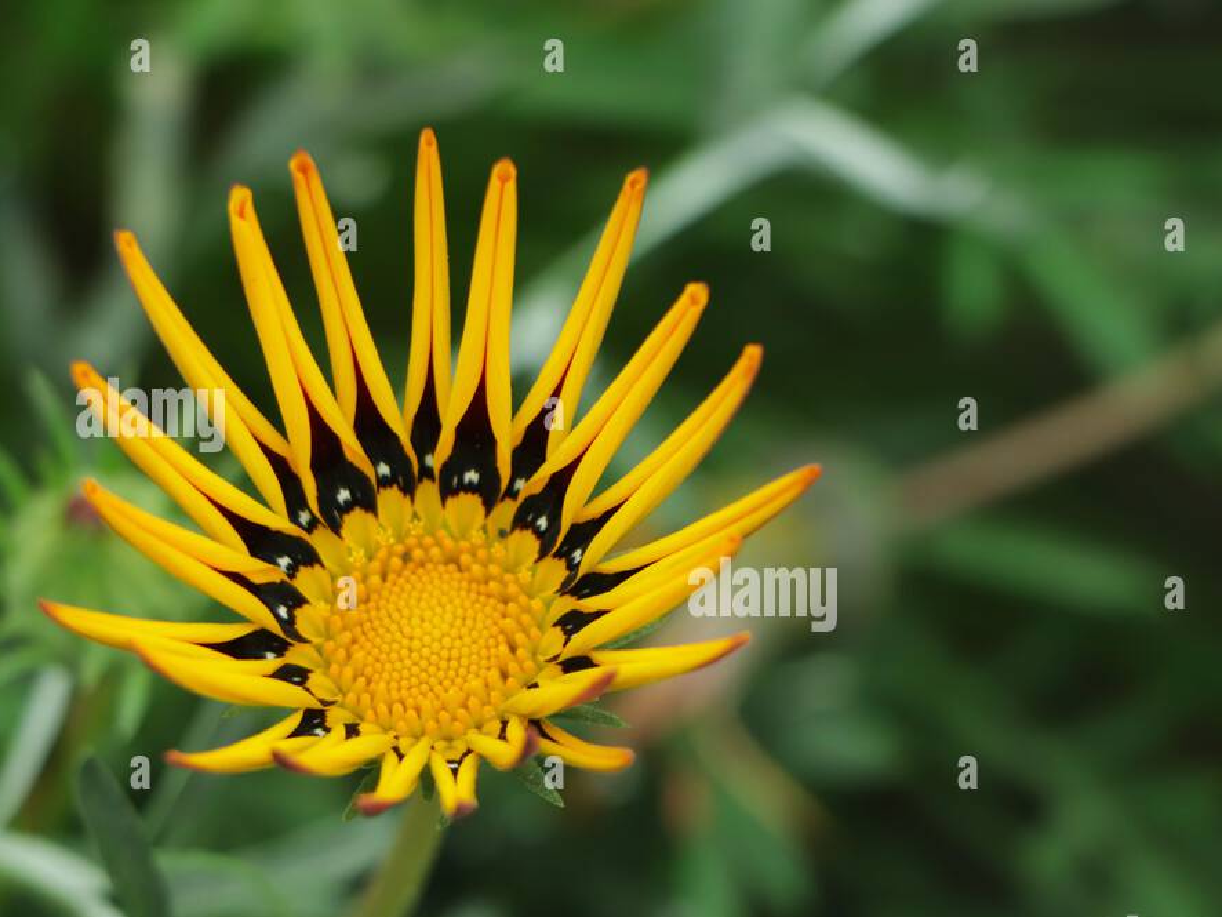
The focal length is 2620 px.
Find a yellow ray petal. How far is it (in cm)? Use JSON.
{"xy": [432, 287], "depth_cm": 23.7}
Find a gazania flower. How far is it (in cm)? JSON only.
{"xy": [419, 513], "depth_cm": 26.2}
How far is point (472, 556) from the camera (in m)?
0.260
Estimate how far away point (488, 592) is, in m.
0.256
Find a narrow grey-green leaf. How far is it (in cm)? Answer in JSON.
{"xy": [130, 870], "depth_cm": 27.1}
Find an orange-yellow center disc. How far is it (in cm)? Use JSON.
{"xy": [433, 636], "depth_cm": 25.1}
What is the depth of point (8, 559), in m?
0.306
